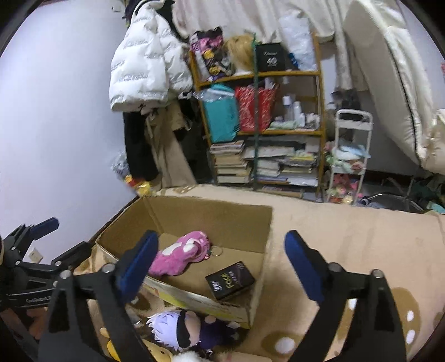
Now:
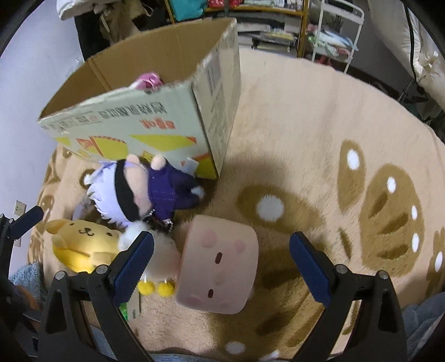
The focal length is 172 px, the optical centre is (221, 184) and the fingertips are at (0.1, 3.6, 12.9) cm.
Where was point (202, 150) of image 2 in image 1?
[244, 321]
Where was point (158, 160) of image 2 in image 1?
[210, 318]
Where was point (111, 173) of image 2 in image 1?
[174, 320]
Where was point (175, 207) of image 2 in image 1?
[217, 344]
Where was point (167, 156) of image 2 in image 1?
[218, 317]
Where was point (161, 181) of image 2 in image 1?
[211, 330]
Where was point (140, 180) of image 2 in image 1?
[195, 327]
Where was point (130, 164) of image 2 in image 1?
[189, 317]
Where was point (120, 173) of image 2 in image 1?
[181, 322]
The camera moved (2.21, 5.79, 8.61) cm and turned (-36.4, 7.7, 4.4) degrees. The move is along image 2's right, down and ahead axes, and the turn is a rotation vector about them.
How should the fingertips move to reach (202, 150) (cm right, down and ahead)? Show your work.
Same point in image 1: (244, 321)
Lens distortion: too large to triangulate
Depth by eye ≈ 12.0 cm
Right of the camera = (x - centre x) * depth / focal length = (202 - 221) * 12.0 / 172 = -1.3 cm
Down from the camera = (y - centre y) * depth / focal length = (150 - 184) * 12.0 / 172 = -2.4 cm
Offset = (right, down, depth) - fingertips = (-1.3, -2.4, 12.0) - (0.1, 3.6, 12.9) = (-1.4, -6.0, -0.9) cm
Between the fingers? no
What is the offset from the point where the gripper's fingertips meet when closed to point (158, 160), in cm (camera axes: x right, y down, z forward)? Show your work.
Same point in image 1: (210, 318)
Lens distortion: too large to triangulate
Depth by eye ≈ 13.9 cm
Right of the camera ≈ -5.4 cm
Down from the camera ≈ -2.0 cm
Offset = (right, down, depth) - fingertips = (-5.4, -2.0, 13.9) - (0.1, 3.6, 12.9) = (-5.5, -5.6, 1.0) cm
Between the fingers? no
